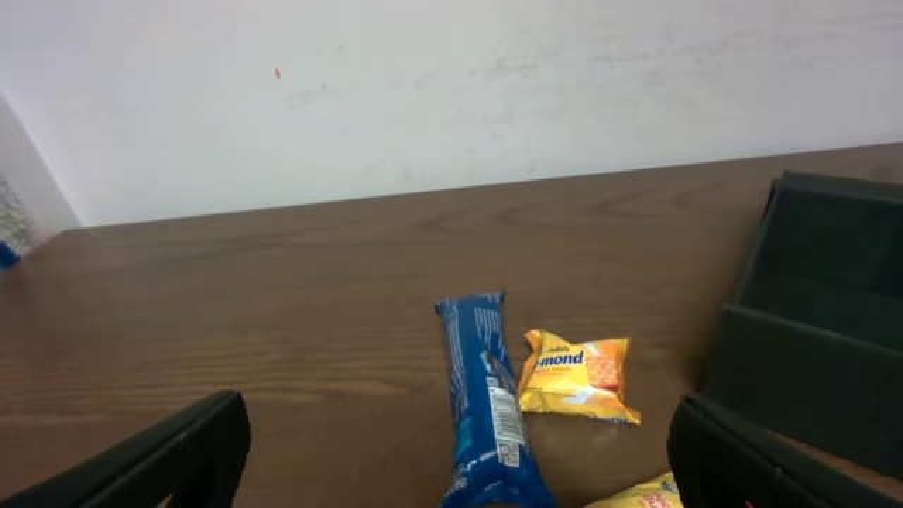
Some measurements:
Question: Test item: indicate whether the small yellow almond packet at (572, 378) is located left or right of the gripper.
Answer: right

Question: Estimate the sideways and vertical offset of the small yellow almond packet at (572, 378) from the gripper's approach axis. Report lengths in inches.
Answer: 2.8 inches right and 4.6 inches down

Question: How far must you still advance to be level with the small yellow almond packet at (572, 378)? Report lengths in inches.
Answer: ~5.7 inches

